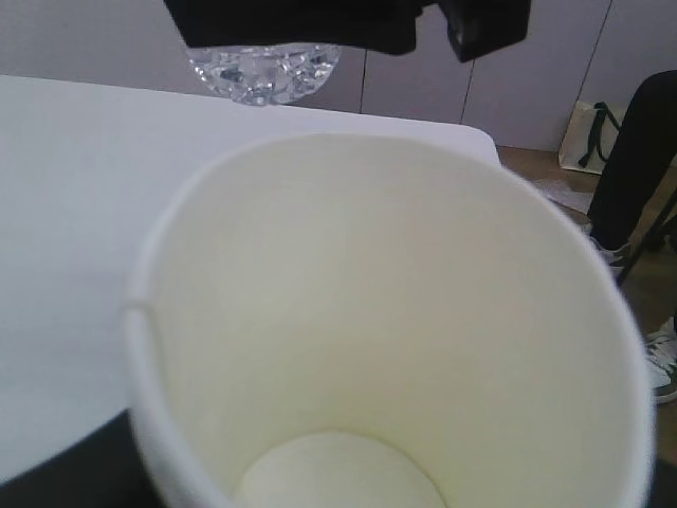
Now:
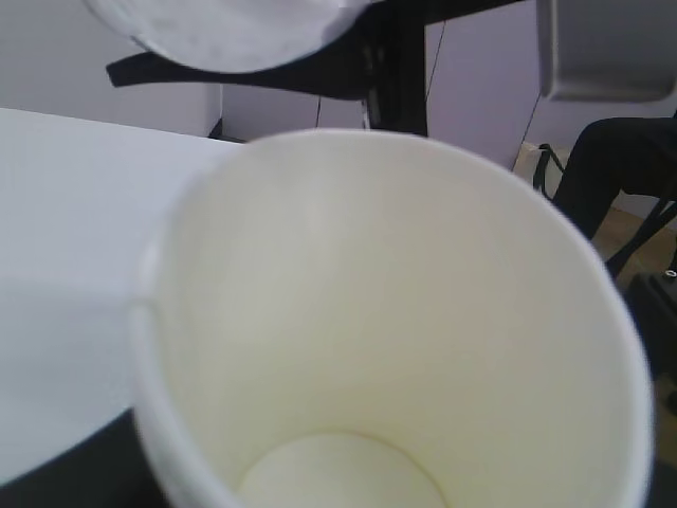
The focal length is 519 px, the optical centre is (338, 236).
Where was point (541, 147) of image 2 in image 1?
[596, 106]
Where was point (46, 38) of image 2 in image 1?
[104, 14]
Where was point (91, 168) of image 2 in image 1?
[156, 131]
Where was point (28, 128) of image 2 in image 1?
[98, 97]
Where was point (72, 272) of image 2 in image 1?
[147, 220]
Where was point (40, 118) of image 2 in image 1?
[108, 87]
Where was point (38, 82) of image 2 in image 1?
[99, 56]
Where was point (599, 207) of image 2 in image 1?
[656, 166]
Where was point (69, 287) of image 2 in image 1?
[146, 232]
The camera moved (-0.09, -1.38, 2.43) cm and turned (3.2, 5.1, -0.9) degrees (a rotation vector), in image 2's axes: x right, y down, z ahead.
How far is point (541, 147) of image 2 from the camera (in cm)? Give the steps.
In image 1: (596, 106)
Lens distortion: small
Corrected for the turn = (596, 106) rotated by (-3.2, -5.1, 0.9) degrees = (540, 144)
Disparity in y = 144 - 147 = -3 px, too small to triangulate
Estimated depth ≈ 198.3 cm
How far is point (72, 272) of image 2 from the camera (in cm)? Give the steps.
In image 1: (147, 220)
Lens distortion: small
Corrected for the turn = (147, 220) rotated by (-3.2, -5.1, 0.9) degrees = (93, 245)
Disparity in y = 245 - 272 = -27 px
Pixels from centre = 245 - 236 = 9 px
Depth = (focal length * move down - pixels from centre * move ahead) / disparity = (519 * (-1.38) - 9 * 2.43) / (-27) = (-716.22 - 21.87) / (-27) = -738.09 / (-27) = 27.3 cm
